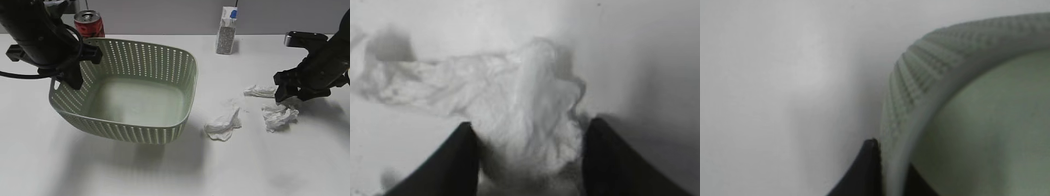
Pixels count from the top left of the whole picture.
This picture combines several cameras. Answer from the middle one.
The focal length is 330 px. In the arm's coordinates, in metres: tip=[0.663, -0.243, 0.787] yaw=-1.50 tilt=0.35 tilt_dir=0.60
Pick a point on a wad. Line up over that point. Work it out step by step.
Wad: pixel (521, 106)
Spot straight below the gripper: (532, 149)
Offset right in the image: about -0.002 m
Offset up in the image: about 0.018 m
Image right, in the arm's axes = (cos(yaw), sin(yaw)) = (cos(-1.50), sin(-1.50)) = (0.071, -0.997)
Image up, in the arm's axes = (-sin(yaw), cos(yaw)) = (0.997, 0.071)
Move = offset right * image right + offset up * image up = -0.002 * (0.071, -0.997) + 0.018 * (0.997, 0.071) = (0.018, 0.003) m
Target = tip + move = (0.663, -0.243) + (0.018, 0.003) = (0.681, -0.240) m
Length of the move = sqrt(0.018^2 + 0.003^2) = 0.018 m
Already lined up (within 0.02 m)? 0.018 < 0.02, so yes
